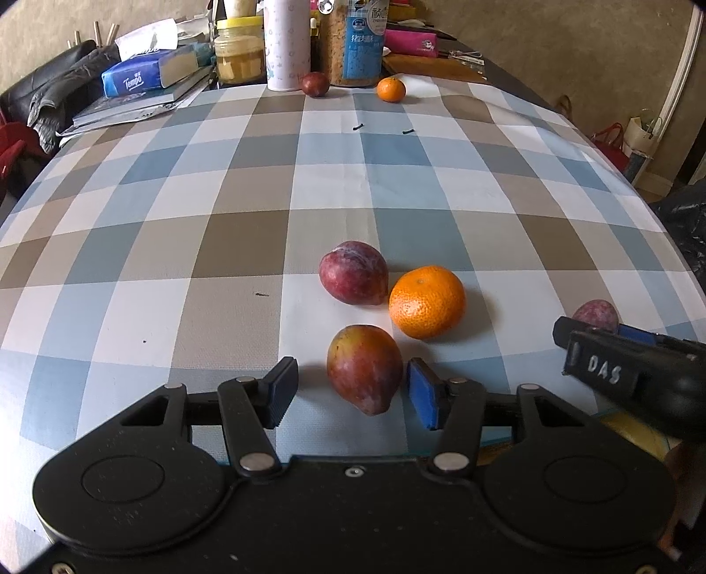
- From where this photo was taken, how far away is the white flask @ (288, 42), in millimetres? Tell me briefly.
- I'd say 339 millimetres.
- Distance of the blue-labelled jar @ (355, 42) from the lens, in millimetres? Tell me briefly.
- That's 350 millimetres.
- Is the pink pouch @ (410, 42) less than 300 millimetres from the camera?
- no
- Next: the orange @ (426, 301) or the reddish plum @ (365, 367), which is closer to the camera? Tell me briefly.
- That's the reddish plum.
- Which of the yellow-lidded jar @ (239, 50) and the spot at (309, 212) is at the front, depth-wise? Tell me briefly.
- It looks like the spot at (309, 212) is nearer.
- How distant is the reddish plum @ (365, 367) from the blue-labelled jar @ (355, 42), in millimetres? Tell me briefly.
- It comes to 417 millimetres.
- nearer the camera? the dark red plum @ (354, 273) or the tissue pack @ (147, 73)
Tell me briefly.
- It looks like the dark red plum is nearer.
